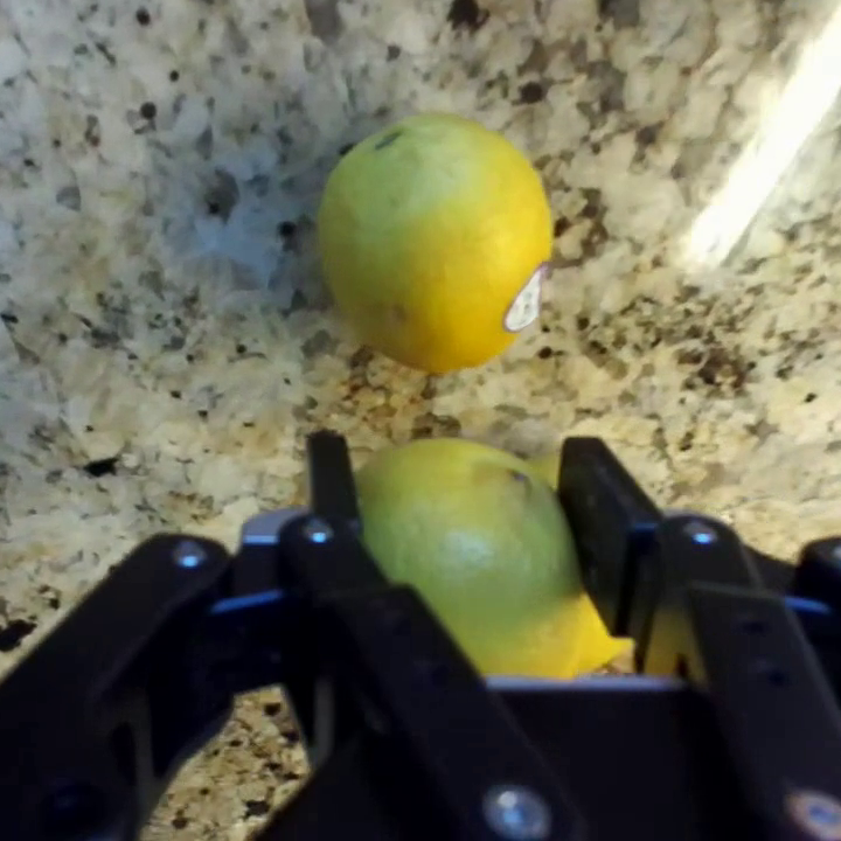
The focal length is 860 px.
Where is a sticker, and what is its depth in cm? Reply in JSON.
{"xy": [529, 299], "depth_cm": 20.9}
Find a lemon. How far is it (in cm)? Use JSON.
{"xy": [431, 223], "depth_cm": 19.2}
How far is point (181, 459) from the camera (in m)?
0.275
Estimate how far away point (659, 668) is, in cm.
11.6
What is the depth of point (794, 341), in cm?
28.2
